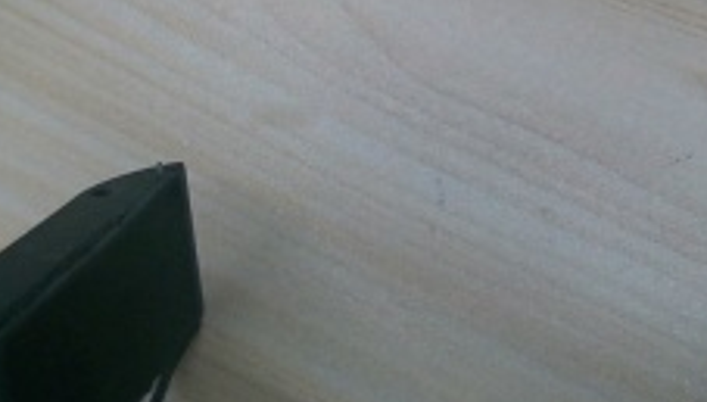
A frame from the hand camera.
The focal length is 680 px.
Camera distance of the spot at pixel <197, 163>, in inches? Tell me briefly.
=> The z-distance from the camera to the spot at pixel <197, 163> is 4.2 in.
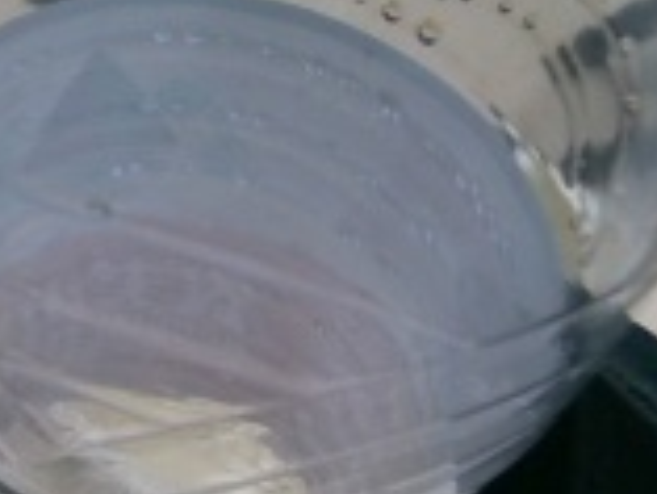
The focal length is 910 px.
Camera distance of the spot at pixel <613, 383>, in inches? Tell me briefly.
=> The z-distance from the camera to the spot at pixel <613, 383> is 3.4 in.
